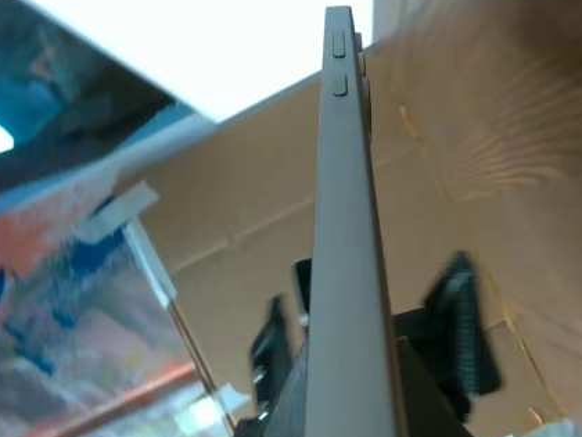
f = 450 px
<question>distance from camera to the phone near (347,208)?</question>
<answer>Roughly 9.1 cm.</answer>
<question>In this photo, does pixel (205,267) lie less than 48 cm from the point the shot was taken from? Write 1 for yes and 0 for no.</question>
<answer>0</answer>
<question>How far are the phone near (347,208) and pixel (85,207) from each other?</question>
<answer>Close to 100.0 cm.</answer>
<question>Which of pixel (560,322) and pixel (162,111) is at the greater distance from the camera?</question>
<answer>That's pixel (162,111).</answer>
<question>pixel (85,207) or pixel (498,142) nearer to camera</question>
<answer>The nearer one is pixel (498,142).</answer>
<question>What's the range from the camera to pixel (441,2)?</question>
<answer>Somewhere near 42.8 cm.</answer>
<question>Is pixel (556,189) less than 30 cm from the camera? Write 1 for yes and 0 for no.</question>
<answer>0</answer>
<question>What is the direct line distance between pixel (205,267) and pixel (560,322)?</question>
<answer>The distance is about 65.2 cm.</answer>
